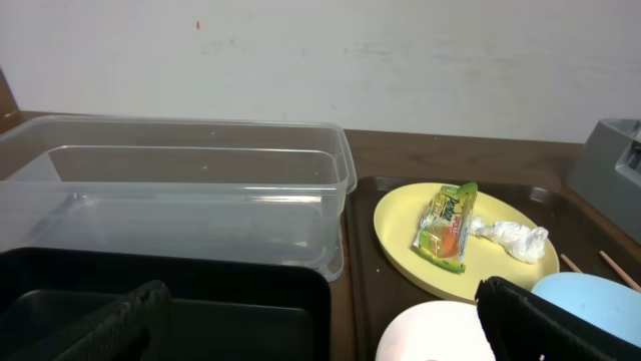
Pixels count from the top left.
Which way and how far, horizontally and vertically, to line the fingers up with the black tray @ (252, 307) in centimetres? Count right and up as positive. -5.9, -14.6
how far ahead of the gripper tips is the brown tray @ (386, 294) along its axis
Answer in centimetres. 15.0
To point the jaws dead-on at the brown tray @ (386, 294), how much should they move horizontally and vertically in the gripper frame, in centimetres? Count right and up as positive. 5.8, -15.0
